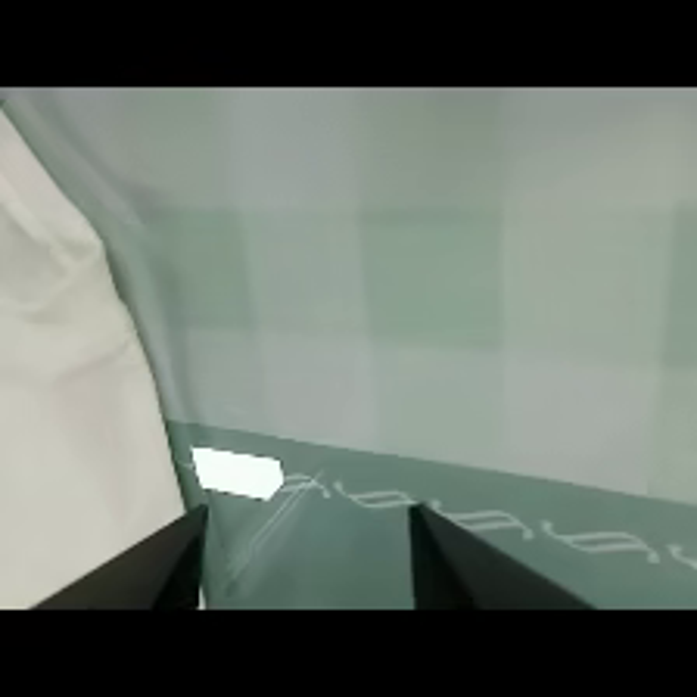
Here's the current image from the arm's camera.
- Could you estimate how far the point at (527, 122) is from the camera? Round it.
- 18 cm
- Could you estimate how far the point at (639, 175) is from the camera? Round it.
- 17 cm
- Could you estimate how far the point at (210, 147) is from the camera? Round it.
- 22 cm
